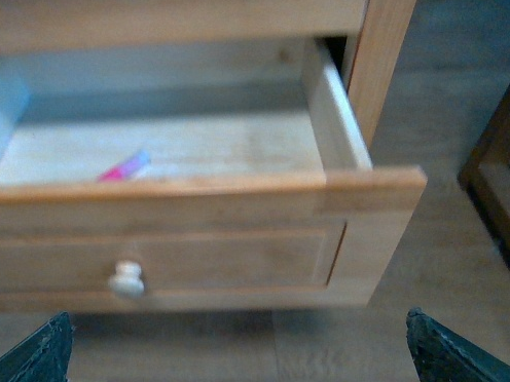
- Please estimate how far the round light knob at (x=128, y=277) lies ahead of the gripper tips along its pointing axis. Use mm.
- Looks like 170 mm.
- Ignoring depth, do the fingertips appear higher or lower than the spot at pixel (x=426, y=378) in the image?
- The fingertips are higher in the image.
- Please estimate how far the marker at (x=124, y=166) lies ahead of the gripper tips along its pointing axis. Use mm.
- Looks like 297 mm.
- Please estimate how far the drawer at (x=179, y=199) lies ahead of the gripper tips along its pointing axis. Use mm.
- Looks like 152 mm.
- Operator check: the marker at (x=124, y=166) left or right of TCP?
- From what I can see, left.
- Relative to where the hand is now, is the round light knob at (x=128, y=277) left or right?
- For the round light knob at (x=128, y=277), it's left.
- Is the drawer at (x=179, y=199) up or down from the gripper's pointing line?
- In the gripper frame, the vertical direction toward the drawer at (x=179, y=199) is down.
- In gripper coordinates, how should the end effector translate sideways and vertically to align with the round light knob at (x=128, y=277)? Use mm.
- It's 61 mm left and 113 mm down in the gripper's frame.
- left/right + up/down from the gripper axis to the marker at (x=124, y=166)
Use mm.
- The sideways and vertical offset from the gripper's axis to the marker at (x=124, y=166) is 81 mm left and 74 mm down.
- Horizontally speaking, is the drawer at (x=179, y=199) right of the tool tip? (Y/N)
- N
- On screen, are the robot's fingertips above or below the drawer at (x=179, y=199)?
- In the photo, the robot's fingertips are below the drawer at (x=179, y=199).
